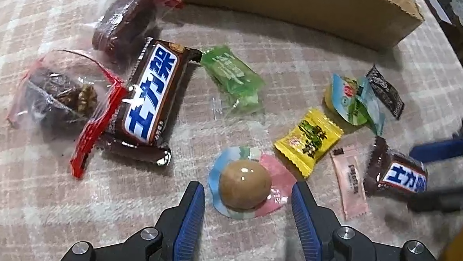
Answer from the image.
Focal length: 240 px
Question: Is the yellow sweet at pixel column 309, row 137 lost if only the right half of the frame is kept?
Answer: no

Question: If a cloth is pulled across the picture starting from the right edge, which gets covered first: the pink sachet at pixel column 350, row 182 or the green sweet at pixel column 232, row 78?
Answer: the pink sachet

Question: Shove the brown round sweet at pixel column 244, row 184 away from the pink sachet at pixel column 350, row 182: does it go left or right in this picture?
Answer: left

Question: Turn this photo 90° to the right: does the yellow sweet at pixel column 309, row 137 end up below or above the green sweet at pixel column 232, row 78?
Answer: below

